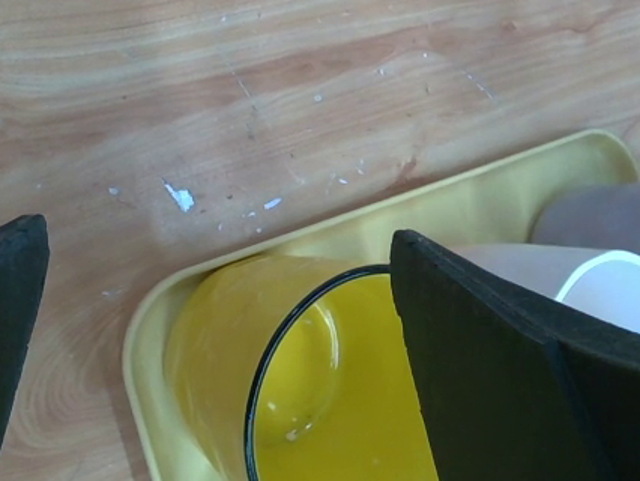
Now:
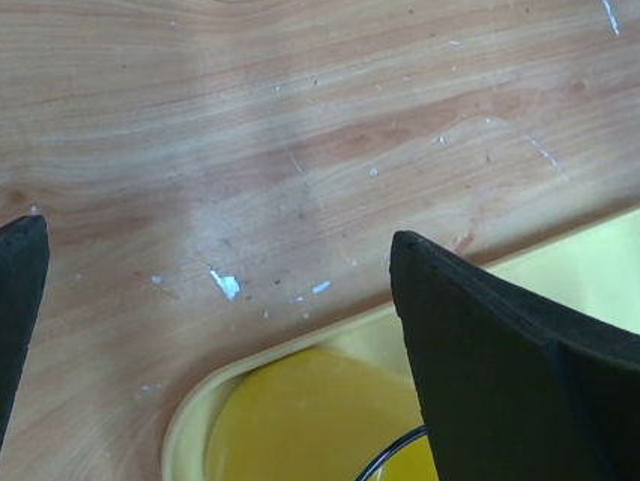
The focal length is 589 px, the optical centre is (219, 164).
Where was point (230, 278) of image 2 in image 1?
[184, 192]
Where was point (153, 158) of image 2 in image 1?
[108, 78]
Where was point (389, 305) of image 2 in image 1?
[337, 219]
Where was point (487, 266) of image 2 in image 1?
[430, 187]
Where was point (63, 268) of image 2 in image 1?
[24, 177]
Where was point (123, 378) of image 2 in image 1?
[84, 282]
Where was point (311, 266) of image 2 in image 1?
[262, 184]
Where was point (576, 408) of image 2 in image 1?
on the gripper
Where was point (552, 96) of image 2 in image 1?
[484, 35]
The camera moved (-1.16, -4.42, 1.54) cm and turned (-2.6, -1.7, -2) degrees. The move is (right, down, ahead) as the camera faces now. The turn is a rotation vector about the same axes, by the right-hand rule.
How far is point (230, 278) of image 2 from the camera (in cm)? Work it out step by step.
Same point in image 1: (184, 192)
Lens distortion: small
With the camera's turn undone = (184, 192) rotated by (2.6, 1.7, 2) degrees = (201, 164)
Parallax in y = 164 - 278 = -114 px
Pixels from centre = 164 - 164 = 0 px
Depth = (focal length × move down - pixels from centre × move ahead) / parallax = (589 × (-4.42) - 0 × 1.54) / (-114) = (-2603.38 - 0) / (-114) = -2603.38 / (-114) = 22.8 cm
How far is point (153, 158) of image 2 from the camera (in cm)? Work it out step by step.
Same point in image 1: (108, 78)
Lens distortion: small
With the camera's turn undone = (108, 78) rotated by (2.6, 1.7, 2) degrees = (129, 47)
Parallax in y = 47 - 158 = -111 px
Pixels from centre = 47 - 164 = -117 px
Depth = (focal length × move down - pixels from centre × move ahead) / parallax = (589 × (-4.42) - (-117) × 1.54) / (-111) = (-2603.38 - (-180.18)) / (-111) = -2423.2 / (-111) = 21.8 cm
